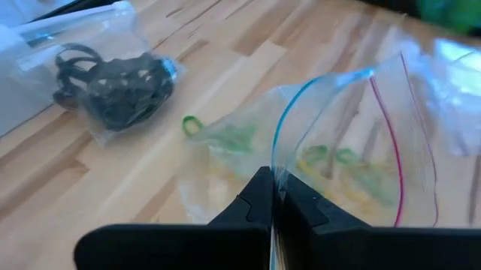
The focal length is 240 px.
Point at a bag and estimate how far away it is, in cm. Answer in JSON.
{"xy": [116, 79], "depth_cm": 25.0}
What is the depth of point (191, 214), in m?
0.230
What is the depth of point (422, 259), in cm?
3.4
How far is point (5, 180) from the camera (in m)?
0.239
